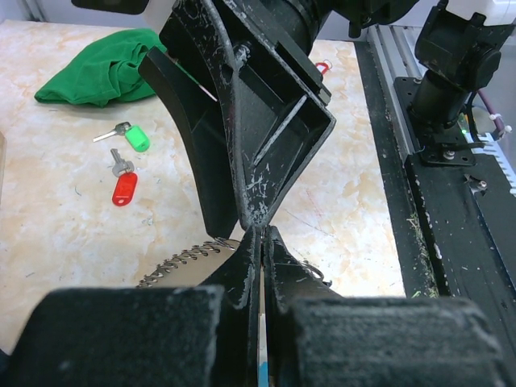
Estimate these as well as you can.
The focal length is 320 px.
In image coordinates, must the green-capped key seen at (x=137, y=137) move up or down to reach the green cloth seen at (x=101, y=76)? up
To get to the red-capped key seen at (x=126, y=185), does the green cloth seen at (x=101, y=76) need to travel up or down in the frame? down
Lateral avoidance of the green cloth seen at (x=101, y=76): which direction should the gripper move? right
